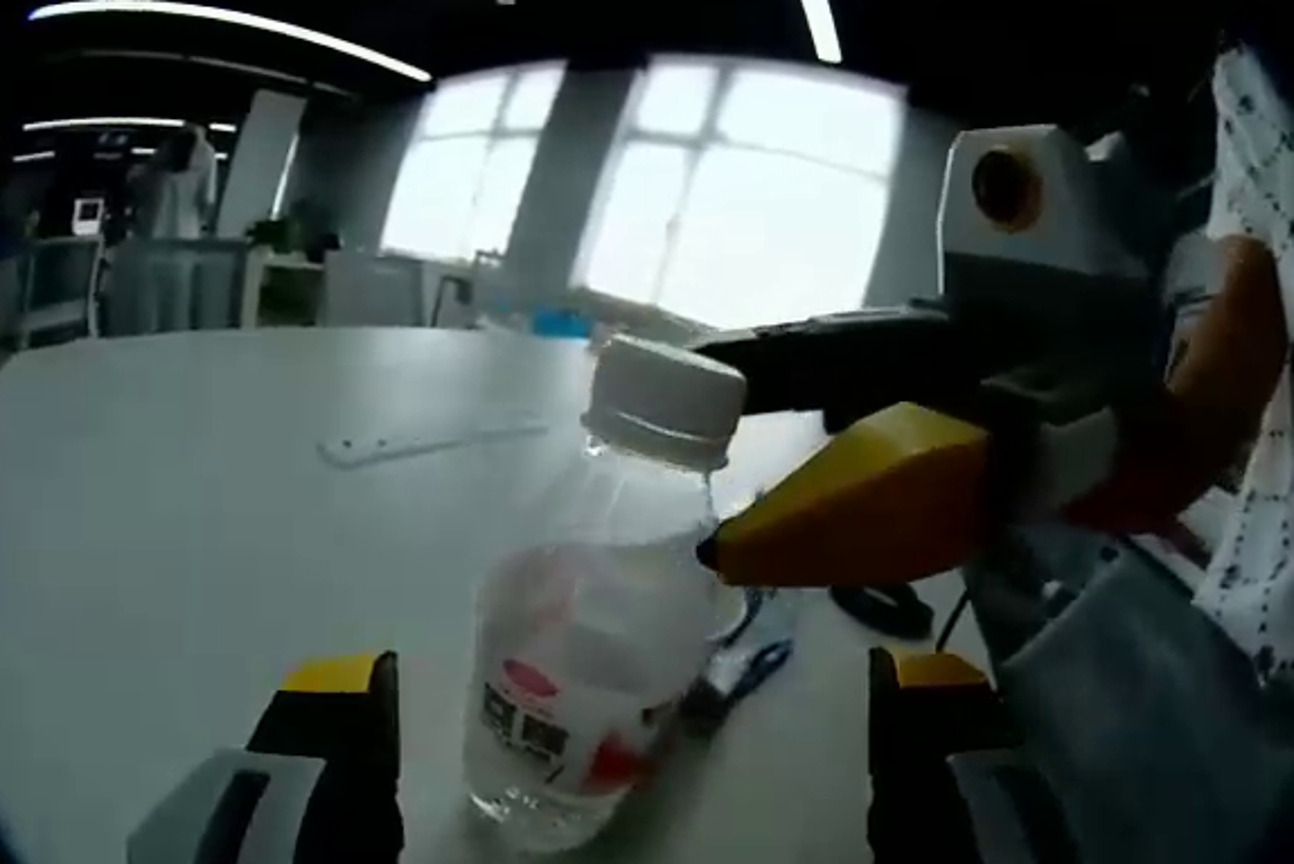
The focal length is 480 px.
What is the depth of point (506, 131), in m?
2.960
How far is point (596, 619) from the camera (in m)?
0.095
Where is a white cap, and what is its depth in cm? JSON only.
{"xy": [661, 398], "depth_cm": 8.8}
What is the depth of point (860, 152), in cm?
196.9
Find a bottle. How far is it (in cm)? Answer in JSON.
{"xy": [587, 630], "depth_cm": 9.5}
